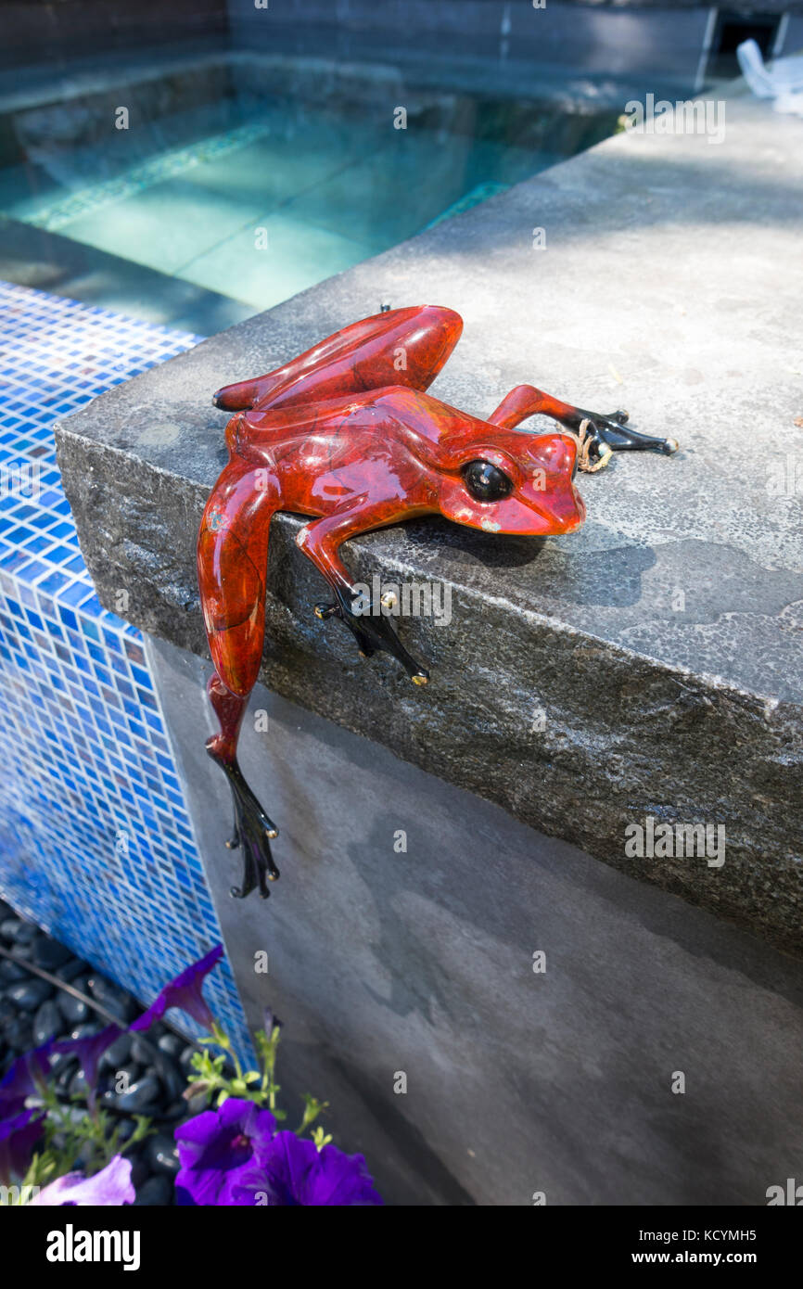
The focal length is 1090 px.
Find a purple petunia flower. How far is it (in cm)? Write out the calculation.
Location: (304, 1177)
Edge pixels: (243, 1173), (373, 1180)
Span in the image = sqrt((373 - 243)^2 + (1180 - 1173)^2) = 130 px
Physical span ≈ 7.0 cm
Distance from the camera = focal length * physical span / span in the image = 1090 * 7.0 / 130 = 58.7 cm
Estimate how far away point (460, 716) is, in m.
0.494
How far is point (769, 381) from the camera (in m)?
0.601
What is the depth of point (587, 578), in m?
0.461
